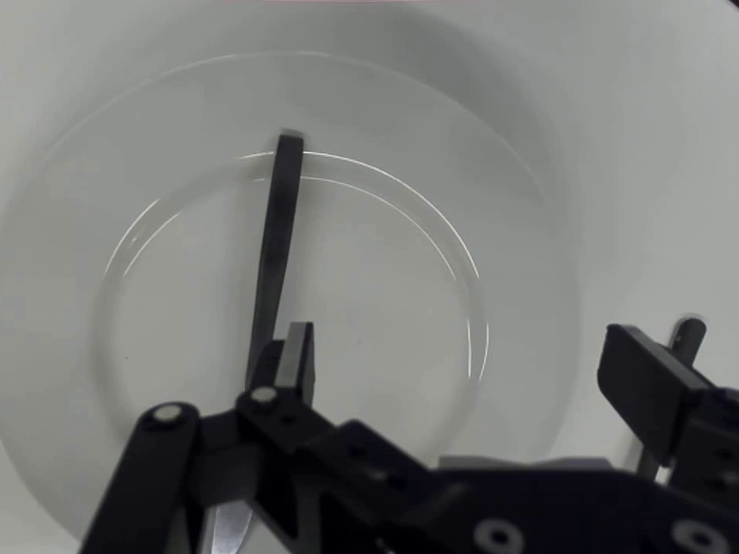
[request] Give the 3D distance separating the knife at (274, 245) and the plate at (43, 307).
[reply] approximately 100 mm
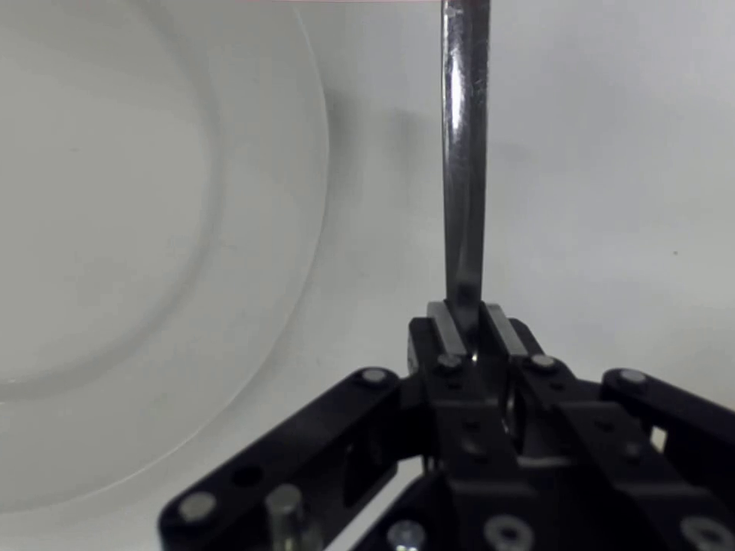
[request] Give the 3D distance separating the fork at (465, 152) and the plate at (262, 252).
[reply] approximately 91 mm
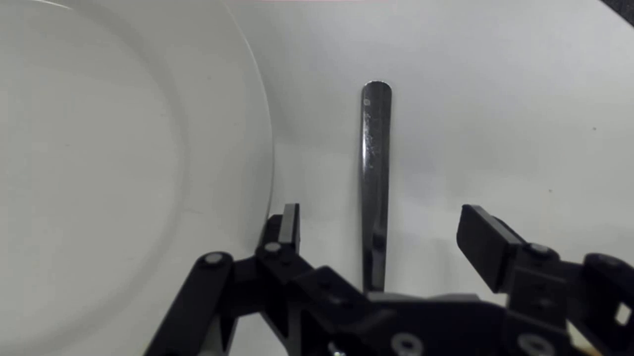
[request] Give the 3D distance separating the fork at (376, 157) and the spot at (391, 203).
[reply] approximately 26 mm
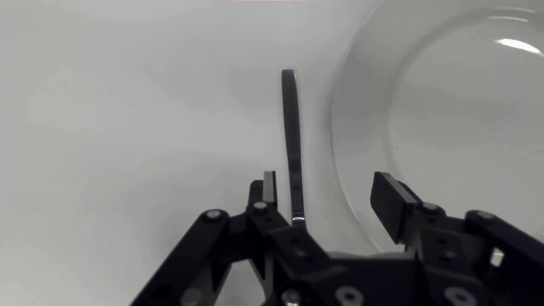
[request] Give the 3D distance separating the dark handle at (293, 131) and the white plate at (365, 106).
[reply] approximately 55 mm
